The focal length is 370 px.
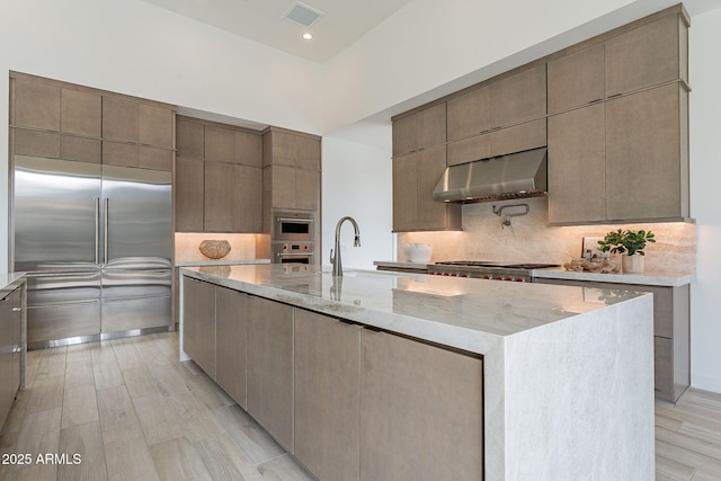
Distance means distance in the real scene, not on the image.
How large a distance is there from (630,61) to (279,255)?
4.44 metres

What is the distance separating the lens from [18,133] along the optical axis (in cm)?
364

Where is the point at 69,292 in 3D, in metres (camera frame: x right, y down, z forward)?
(-2.98, 0.53, 3.84)

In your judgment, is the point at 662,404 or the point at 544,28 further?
the point at 544,28

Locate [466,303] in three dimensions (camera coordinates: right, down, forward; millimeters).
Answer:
(347, 206, 1223)

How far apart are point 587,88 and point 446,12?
1688 mm

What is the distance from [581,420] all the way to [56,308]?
4.59 metres

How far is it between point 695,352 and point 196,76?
226 inches

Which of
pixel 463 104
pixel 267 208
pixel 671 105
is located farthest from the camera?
pixel 267 208

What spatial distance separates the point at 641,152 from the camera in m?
2.84

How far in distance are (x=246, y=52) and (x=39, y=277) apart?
3.65 meters

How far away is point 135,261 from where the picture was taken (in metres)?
4.20

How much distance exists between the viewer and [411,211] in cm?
477

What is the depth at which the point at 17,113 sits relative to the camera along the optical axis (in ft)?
12.0

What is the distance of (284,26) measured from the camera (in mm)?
4805

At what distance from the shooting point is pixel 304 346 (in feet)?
4.97

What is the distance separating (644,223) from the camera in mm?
2916

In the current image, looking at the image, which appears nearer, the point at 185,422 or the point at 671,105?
the point at 185,422

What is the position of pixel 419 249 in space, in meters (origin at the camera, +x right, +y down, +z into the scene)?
(0.71, 0.11, 4.48)

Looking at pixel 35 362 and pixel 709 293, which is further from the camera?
pixel 35 362

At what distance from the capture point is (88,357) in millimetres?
3434

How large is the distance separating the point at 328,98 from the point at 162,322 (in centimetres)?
388

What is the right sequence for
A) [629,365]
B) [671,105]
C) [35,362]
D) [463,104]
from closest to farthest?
[629,365], [671,105], [35,362], [463,104]
